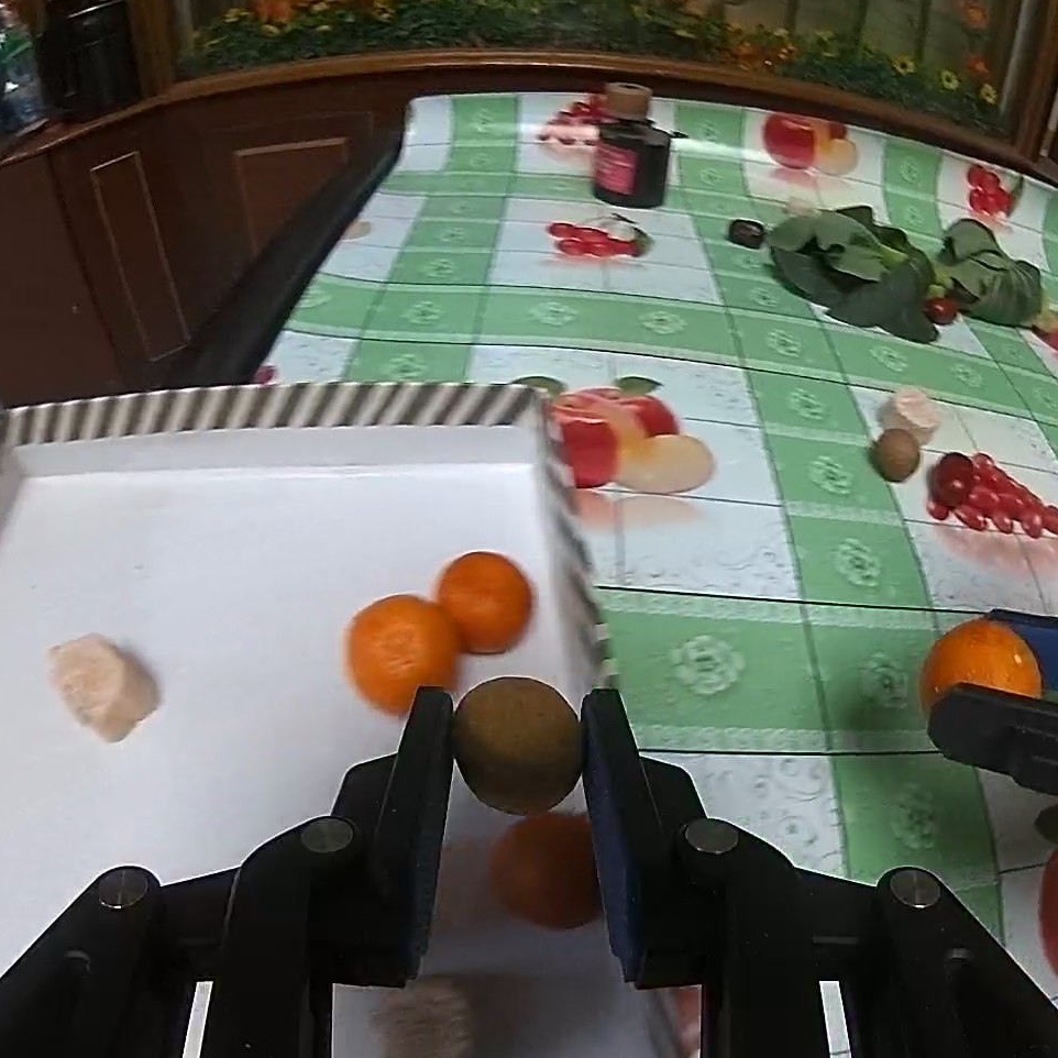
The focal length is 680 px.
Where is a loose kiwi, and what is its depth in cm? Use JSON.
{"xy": [895, 454], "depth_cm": 26.0}
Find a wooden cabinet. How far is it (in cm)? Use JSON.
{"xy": [103, 206], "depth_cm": 101.7}
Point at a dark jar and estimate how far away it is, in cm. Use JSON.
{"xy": [631, 161], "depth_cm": 41.7}
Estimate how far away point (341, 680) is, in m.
0.198
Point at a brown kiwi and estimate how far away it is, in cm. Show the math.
Pixel: (519, 746)
Endpoints: (518, 678), (518, 815)
Apparent size = 815 - 678 = 137 px
True size: about 2.4 cm
Depth = focal length * true size / apparent size = 680 * 2.4 / 137 = 11.9 cm
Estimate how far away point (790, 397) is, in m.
0.304
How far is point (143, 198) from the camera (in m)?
1.070
